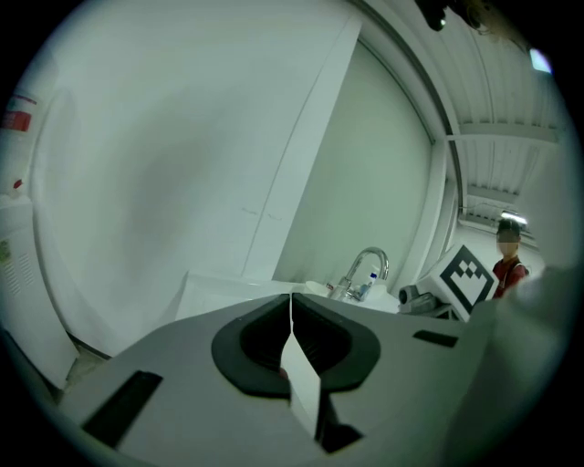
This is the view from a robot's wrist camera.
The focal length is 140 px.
Question: How much distance separates the camera from the spot at (169,186)? Use cm. Tell me briefly.
Answer: Maybe 25.1cm.

Question: How far away does the faucet located at (353,267) sit from the point where this was shot? Use cm. Tell me briefly.
Answer: Estimated at 45.7cm.

Question: distance from camera to the spot at (395,154)? Use cm. Tell me briefly.
Answer: Looks like 76.5cm.

Question: how much further is the spot at (331,191) than the spot at (291,113) from the cam
Use cm. Tell me briefly.
Answer: Something like 28.5cm.

Question: Which has the lower depth value, the spot at (318,108) or the spot at (414,194)? Tell me briefly.
Answer: That would be the spot at (318,108).

Question: Is the spot at (347,199) more than 43cm from where the picture was taken?
Answer: Yes

